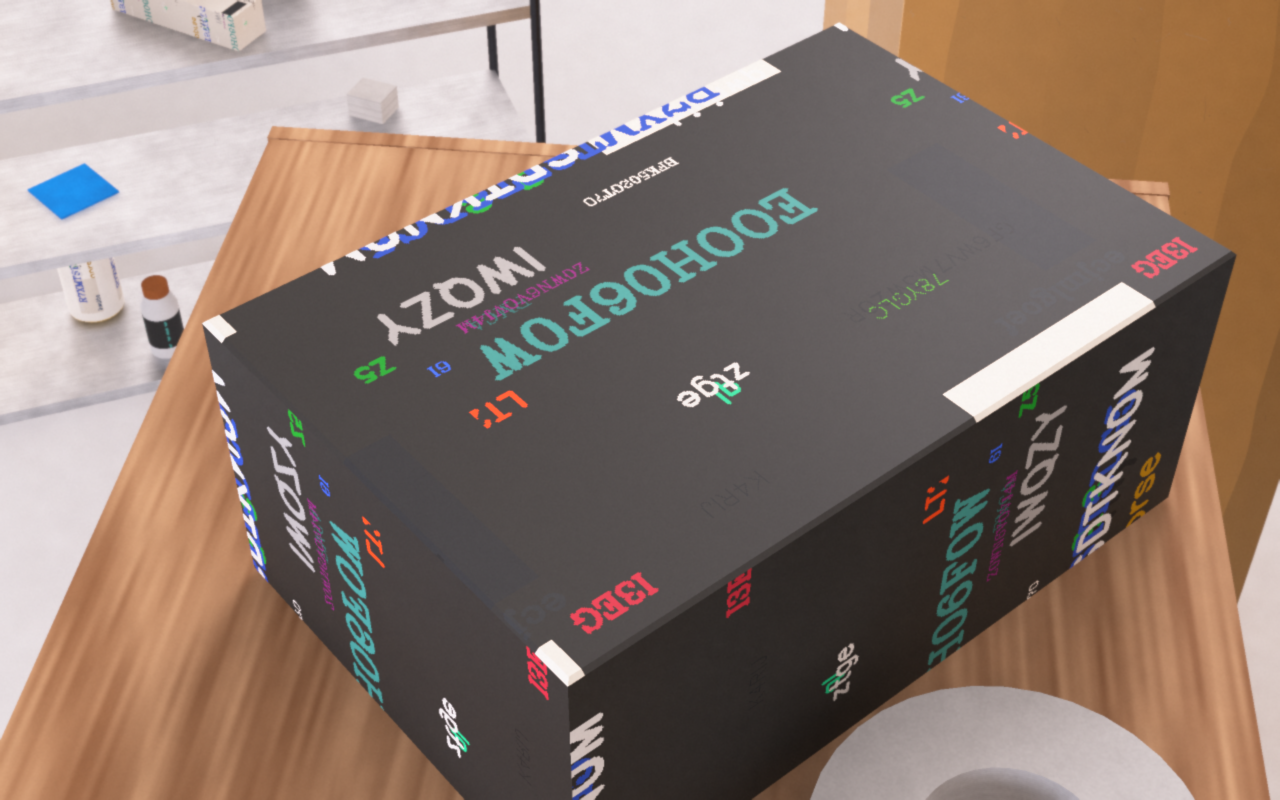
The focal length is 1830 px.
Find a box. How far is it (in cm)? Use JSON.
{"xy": [713, 425], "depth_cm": 30.0}
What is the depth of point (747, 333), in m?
0.317
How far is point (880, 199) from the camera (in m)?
0.345
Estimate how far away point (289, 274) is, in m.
0.432
